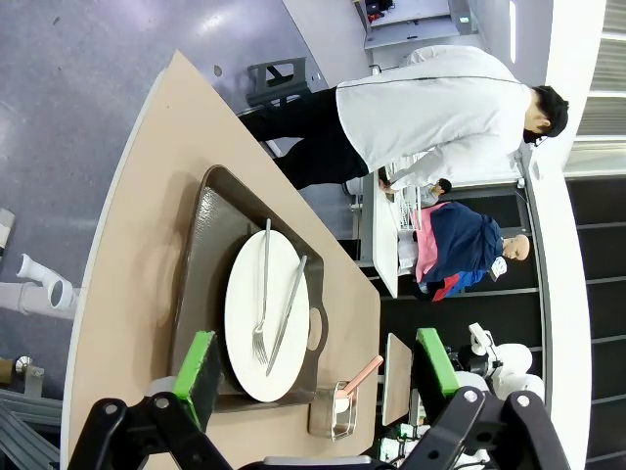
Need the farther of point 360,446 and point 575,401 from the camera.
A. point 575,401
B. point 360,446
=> A.
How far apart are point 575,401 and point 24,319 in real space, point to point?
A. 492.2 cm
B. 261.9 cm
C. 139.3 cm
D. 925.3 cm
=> A.
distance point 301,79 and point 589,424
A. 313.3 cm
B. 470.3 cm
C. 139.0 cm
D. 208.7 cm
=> B.
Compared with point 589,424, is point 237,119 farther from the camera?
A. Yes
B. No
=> B.
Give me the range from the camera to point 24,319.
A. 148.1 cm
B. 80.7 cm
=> B.
